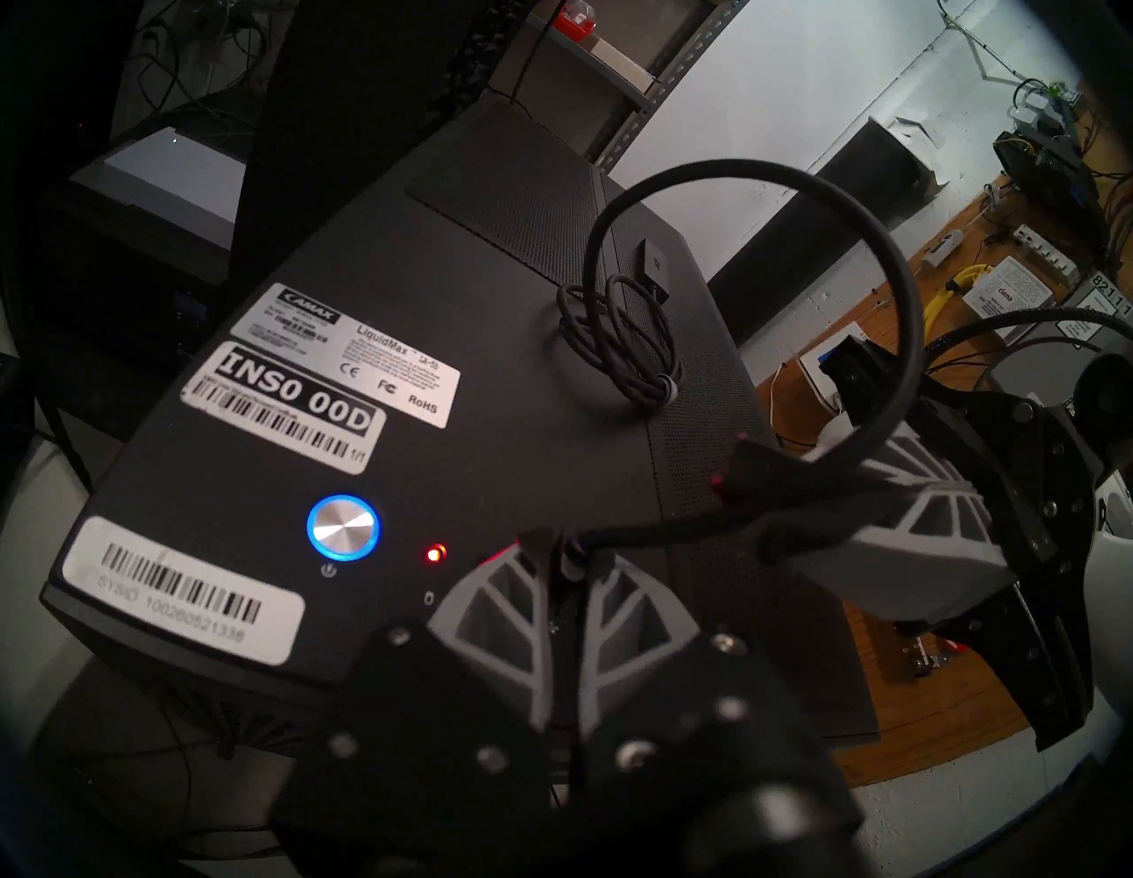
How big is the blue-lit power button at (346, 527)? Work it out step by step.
True size ≈ 1.8 cm
Endpoints: (307, 527), (380, 527)
Size in pixels = 380 - 307 = 73 px
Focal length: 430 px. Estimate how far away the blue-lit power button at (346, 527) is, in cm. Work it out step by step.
Distance = focal length · true size / size in pixels = 430 · 1.8 / 73 = 10.6 cm
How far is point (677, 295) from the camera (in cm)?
40.6
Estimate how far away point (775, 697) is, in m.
0.064
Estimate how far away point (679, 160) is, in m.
1.458
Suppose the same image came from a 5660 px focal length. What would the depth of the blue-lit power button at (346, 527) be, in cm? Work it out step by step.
Distance = focal length · true size / size in pixels = 5660 · 1.8 / 73 = 139.6 cm
